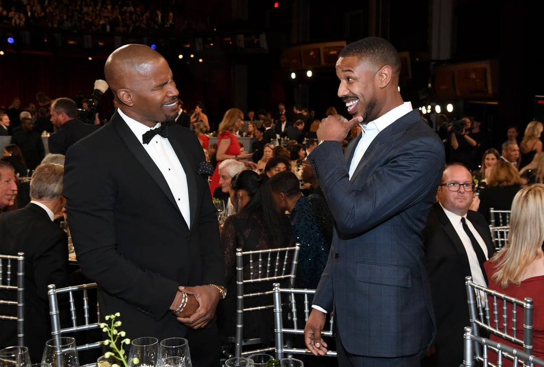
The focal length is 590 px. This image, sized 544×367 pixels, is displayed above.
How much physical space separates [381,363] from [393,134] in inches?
27.1

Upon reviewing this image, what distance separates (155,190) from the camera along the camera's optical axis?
6.38 feet

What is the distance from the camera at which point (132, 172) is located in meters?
1.93

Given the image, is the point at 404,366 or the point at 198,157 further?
the point at 198,157

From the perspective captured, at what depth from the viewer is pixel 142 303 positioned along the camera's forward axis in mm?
1892

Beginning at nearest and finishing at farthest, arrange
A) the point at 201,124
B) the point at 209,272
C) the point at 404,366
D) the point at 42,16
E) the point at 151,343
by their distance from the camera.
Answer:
the point at 151,343 < the point at 404,366 < the point at 209,272 < the point at 201,124 < the point at 42,16

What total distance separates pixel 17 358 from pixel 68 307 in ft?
6.49

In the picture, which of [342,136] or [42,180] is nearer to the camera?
[342,136]

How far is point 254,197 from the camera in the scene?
389 centimetres

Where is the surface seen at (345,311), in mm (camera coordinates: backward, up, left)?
(-1833, -394, -225)

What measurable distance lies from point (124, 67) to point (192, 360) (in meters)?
1.05

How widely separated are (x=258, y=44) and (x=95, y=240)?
17438 millimetres

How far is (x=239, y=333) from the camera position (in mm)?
3604

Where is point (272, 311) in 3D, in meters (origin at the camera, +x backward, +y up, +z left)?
(-3.93, -0.85, -0.01)

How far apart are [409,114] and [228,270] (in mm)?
2237

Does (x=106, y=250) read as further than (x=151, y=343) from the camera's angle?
Yes

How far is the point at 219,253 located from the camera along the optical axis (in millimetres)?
2240

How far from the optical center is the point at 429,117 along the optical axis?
1315 cm

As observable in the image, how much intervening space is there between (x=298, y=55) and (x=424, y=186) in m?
15.2

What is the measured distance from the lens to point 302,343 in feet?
14.1

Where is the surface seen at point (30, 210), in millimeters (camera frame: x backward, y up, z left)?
(-3291, -149, 1340)

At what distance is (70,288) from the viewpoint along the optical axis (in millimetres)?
2375

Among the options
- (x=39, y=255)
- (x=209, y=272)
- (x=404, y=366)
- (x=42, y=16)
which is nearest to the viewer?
(x=404, y=366)
